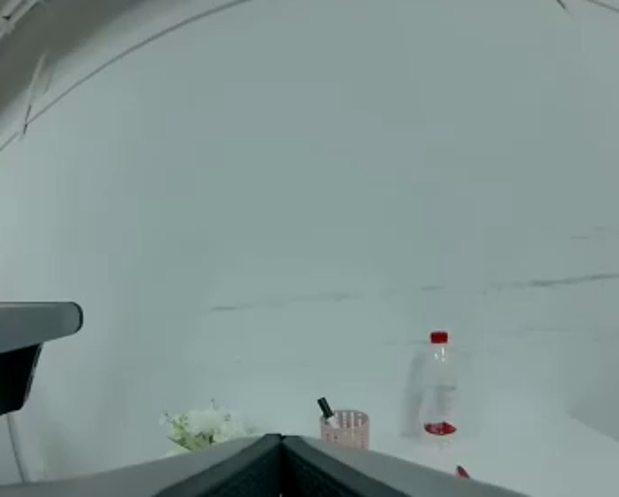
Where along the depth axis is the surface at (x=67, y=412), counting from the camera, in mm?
Maybe 624 mm.
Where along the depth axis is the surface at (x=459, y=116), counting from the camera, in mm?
Maybe 604 mm.
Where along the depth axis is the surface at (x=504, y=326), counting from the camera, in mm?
Maybe 490 mm.
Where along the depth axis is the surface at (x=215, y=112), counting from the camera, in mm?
Maybe 729 mm.
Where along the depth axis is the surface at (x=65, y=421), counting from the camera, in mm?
Maybe 616 mm.
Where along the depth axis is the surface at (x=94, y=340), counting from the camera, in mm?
Maybe 661 mm.
